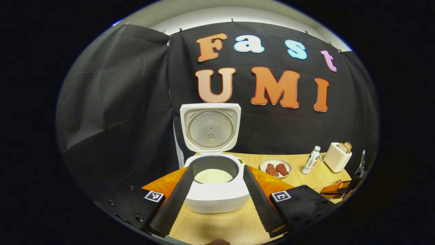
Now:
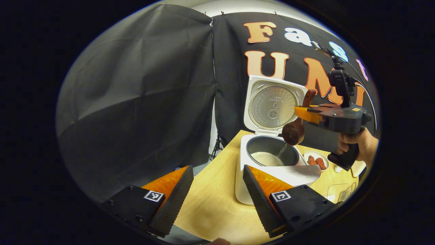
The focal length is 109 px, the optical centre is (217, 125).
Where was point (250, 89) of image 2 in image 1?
[183, 118]
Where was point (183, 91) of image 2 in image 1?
[141, 119]
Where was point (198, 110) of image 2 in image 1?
[159, 133]
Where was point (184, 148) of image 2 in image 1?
[153, 170]
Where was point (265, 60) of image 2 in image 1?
[213, 78]
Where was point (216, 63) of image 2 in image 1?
[171, 86]
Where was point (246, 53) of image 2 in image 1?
[196, 73]
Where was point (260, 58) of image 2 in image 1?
[208, 76]
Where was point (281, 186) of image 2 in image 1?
on the gripper
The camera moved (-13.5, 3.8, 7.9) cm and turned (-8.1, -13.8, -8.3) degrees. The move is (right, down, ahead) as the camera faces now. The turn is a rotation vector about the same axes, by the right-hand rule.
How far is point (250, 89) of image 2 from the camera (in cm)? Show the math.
In image 1: (183, 118)
Lens distortion: too large to triangulate
Depth by eye ≈ 34.2 cm
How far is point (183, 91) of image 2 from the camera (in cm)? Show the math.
In image 1: (141, 119)
Lens distortion: too large to triangulate
Depth by eye ≈ 65.2 cm
